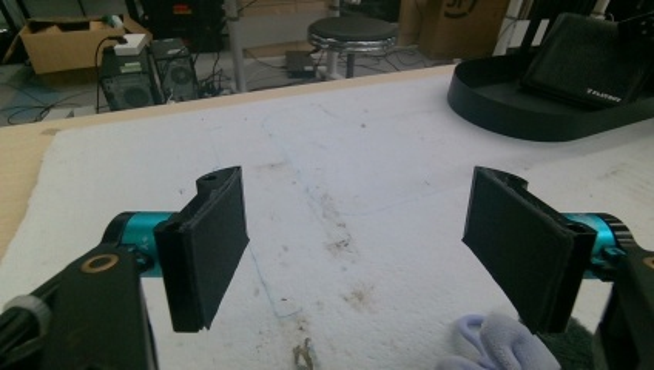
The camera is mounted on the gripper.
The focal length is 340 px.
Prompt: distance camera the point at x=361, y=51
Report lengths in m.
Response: about 1.054 metres

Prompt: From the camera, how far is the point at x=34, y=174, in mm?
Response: about 263 millimetres

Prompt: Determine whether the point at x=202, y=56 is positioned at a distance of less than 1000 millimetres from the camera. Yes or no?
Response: no

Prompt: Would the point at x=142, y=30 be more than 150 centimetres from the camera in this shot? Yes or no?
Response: yes

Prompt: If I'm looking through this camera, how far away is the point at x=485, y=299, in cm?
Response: about 17.8 centimetres

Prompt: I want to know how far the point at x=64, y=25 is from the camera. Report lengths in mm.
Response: about 1779 millimetres

